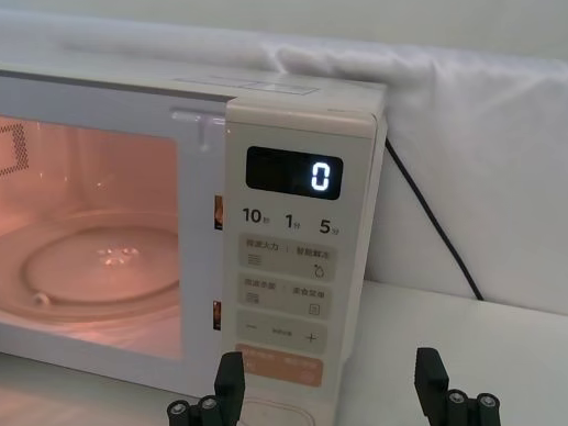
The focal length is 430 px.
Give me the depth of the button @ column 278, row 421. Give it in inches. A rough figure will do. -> 12
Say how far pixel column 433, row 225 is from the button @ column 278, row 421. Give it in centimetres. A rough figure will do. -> 32
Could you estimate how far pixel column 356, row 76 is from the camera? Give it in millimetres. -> 466
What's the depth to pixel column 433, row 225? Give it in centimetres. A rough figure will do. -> 52
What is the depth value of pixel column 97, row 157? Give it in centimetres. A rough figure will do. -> 59
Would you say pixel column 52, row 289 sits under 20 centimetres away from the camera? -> Nope.
